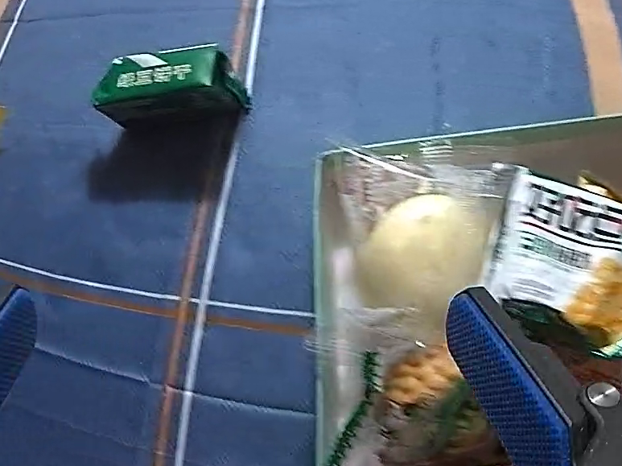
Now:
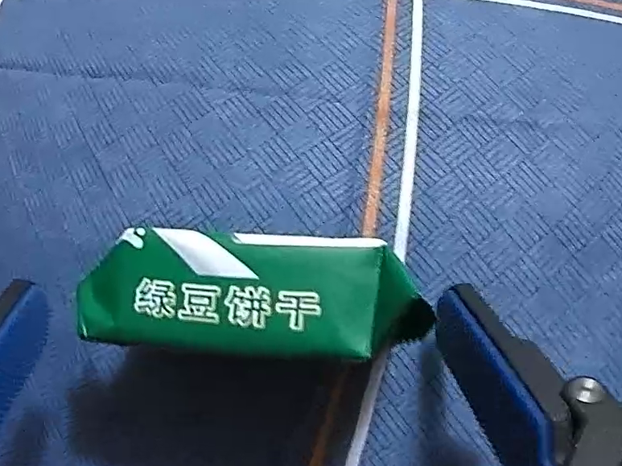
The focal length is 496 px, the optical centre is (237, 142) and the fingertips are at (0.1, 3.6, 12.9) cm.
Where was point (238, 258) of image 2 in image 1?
[160, 58]
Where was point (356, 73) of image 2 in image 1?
out of view
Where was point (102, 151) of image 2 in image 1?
[98, 49]
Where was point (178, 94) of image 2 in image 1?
[138, 18]
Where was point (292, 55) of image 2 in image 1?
out of view
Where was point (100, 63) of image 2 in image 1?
[96, 9]
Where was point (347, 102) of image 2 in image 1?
[227, 8]
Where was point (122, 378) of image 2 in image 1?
[115, 152]
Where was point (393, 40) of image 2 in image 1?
out of view
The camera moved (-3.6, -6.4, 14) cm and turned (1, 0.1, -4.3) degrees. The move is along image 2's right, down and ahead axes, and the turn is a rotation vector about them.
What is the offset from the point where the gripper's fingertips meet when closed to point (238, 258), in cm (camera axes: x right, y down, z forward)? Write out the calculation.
Same point in image 1: (160, 58)
Lens distortion: small
With the camera's turn undone = (160, 58) rotated by (-1, -0.1, 4.3) degrees = (166, 61)
Disparity in y = 61 − 258 = -197 px
Pixels from centre = 61 − 142 = -81 px
Depth = (focal length × move down − pixels from centre × move ahead) / disparity = (496 × (-6.4) − (-81) × 14) / (-197) = (-3174.4 − (-1134)) / (-197) = -2040.4 / (-197) = 10.4 cm
Right of the camera = (x − centre x) × depth / focal length = (238 − 237) × 10.4 / 496 = 0.0 cm
Down from the camera = (y − centre y) × depth / focal length = (258 − 142) × 10.4 / 496 = 2.4 cm
Offset = (right, down, depth) − fingertips = (0.0, 2.4, 10.4) − (0.1, 3.6, 12.9) = (-0.1, -1.2, -2.5) cm
If I closed now, would that point be between the fingertips? maybe
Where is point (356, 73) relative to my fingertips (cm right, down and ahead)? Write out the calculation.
Same point in image 1: out of view, so can't triangulate
Depth by eye ≈ 16.1 cm
Right of the camera = (x − centre x) × depth / focal length = (356 − 237) × 16.1 / 496 = 3.9 cm
Down from the camera = (y − centre y) × depth / focal length = (73 − 142) × 16.1 / 496 = -2.2 cm
Offset = (right, down, depth) − fingertips = (3.9, -2.2, 16.1) − (0.1, 3.6, 12.9) = (3.8, -5.8, 3.2) cm
If I closed now, would that point be between the fingertips? no
